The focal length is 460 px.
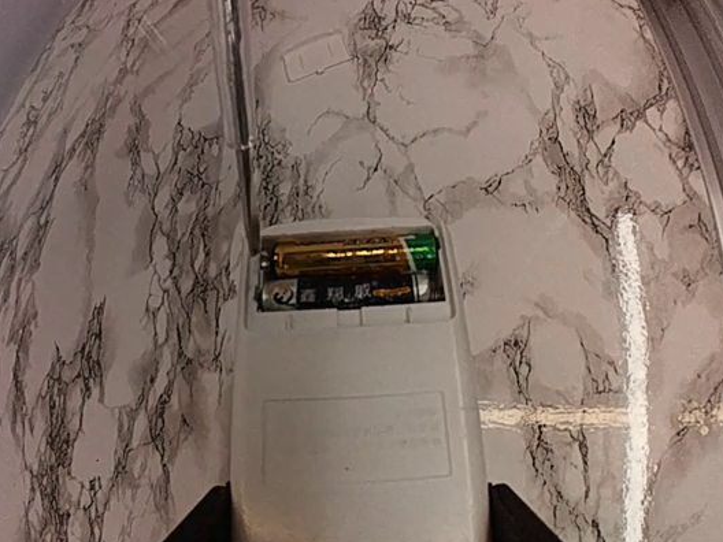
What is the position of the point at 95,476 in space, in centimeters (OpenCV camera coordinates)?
(-16.9, 13.1, 24.1)

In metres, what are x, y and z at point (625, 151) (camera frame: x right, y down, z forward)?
(0.152, -0.069, 0.231)

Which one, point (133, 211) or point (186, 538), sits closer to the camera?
point (186, 538)

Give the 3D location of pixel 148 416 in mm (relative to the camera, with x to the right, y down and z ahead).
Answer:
(-127, 87, 247)

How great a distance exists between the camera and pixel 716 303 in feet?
0.617

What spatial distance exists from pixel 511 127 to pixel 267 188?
0.504 ft

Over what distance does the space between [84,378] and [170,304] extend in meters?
0.086

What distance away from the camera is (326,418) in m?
0.091

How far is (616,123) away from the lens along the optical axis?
23.8 cm

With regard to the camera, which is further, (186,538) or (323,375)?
(323,375)

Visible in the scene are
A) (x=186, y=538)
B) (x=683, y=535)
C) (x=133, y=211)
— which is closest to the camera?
(x=186, y=538)

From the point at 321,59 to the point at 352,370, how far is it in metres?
0.284

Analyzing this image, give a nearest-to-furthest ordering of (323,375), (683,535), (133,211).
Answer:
(323,375) → (683,535) → (133,211)

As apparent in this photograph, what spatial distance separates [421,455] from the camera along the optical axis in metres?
0.086

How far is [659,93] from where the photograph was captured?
9.38 inches

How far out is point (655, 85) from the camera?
0.241 meters

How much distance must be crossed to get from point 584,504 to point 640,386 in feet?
0.199

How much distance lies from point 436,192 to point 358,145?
0.061 metres

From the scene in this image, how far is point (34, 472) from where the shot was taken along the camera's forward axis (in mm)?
253

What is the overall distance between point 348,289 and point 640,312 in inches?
6.54

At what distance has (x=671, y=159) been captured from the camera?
222 mm

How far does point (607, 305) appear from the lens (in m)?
0.205

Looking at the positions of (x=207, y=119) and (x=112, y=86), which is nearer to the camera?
(x=207, y=119)
